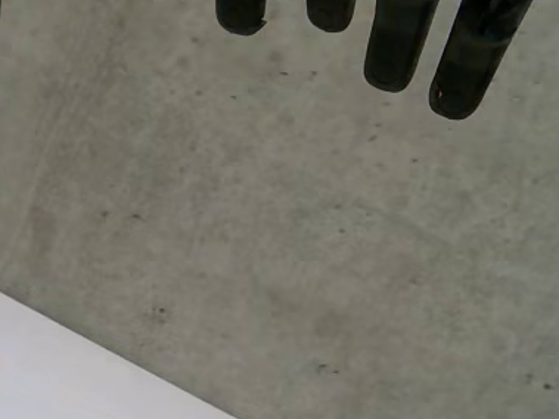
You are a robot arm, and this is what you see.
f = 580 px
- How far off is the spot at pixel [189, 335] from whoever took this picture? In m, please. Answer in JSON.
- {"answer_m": 0.693}
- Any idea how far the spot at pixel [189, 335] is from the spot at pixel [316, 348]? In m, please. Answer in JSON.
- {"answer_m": 0.152}
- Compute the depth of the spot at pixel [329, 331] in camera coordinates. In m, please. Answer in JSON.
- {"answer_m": 0.683}
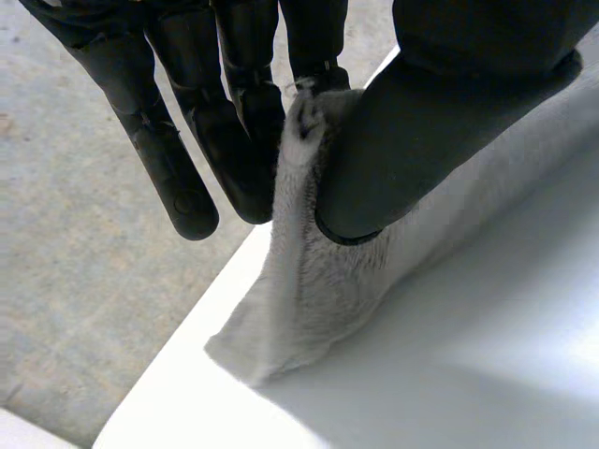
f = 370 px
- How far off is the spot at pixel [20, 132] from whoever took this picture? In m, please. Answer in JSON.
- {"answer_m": 0.564}
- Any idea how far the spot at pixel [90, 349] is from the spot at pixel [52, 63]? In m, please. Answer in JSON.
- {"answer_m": 0.467}
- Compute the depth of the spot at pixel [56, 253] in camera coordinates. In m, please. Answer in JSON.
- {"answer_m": 0.571}
